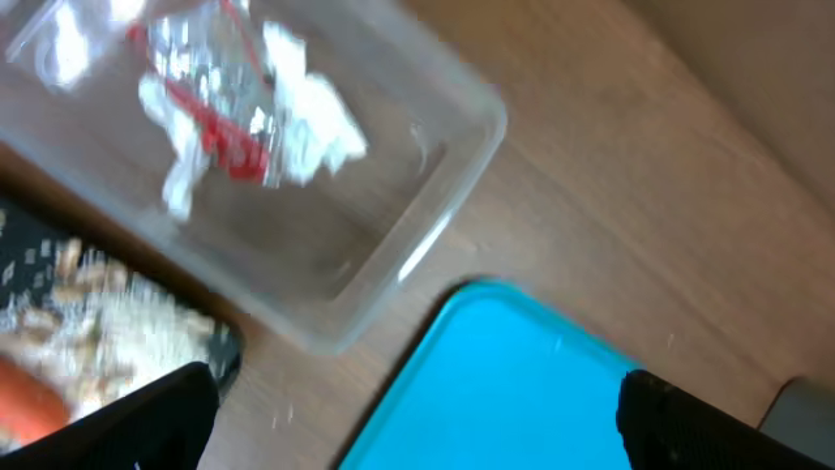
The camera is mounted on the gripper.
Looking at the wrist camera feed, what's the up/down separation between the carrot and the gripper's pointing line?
Down by 154 millimeters.
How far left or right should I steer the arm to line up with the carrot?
Left by 256 millimeters.
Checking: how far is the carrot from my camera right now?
About 279 millimeters.
